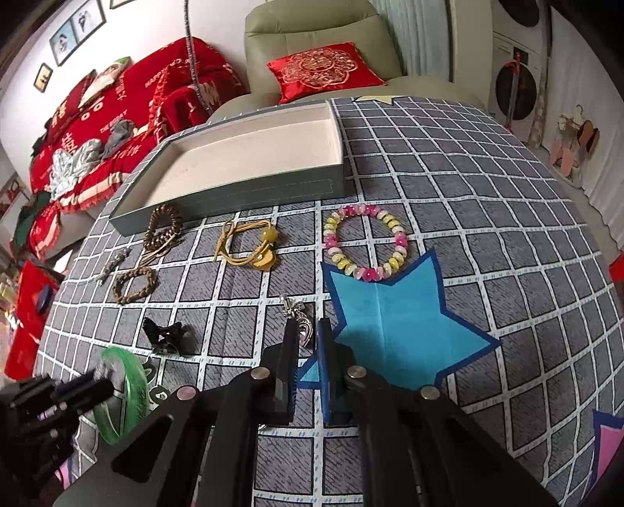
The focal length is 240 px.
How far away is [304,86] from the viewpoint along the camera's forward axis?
0.704 m

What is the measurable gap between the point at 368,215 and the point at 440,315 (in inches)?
3.96

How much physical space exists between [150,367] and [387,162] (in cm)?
29.9

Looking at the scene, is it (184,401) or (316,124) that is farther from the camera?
(316,124)

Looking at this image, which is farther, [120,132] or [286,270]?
[120,132]

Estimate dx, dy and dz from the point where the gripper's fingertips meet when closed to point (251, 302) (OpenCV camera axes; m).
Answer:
(-0.039, -0.011, 0.036)

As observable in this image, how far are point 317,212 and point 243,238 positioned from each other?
0.067 metres

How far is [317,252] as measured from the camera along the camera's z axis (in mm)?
180

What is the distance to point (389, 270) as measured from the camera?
0.504 feet

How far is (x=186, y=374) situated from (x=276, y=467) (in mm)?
87

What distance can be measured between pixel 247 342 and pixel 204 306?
48 mm

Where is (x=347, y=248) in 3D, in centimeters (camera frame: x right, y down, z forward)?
(3.1, -1.3, 17.7)

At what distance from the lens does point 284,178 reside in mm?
193

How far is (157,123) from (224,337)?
3.306 ft

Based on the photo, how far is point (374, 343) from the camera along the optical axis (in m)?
0.134

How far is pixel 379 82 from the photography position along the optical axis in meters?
0.681

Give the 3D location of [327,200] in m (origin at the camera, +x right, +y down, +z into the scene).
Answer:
(0.020, -0.060, 0.212)

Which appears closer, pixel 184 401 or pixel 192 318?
pixel 184 401

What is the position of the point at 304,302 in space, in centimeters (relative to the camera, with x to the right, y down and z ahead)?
(-0.1, 2.4, 15.8)

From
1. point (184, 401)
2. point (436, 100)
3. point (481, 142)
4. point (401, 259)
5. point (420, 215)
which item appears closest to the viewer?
point (184, 401)

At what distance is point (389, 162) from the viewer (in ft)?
0.768

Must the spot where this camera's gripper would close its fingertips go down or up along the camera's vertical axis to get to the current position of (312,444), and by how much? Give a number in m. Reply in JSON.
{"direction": "down", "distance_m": 0.062}

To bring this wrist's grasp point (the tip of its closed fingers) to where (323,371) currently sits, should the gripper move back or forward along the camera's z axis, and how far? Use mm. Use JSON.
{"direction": "back", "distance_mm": 44}

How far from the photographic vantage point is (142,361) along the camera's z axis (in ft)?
0.492

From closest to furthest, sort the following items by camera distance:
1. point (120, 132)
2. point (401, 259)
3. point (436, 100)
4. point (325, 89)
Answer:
point (401, 259) → point (436, 100) → point (325, 89) → point (120, 132)

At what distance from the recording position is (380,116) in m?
0.316

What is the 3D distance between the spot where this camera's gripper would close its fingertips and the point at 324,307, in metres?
0.029
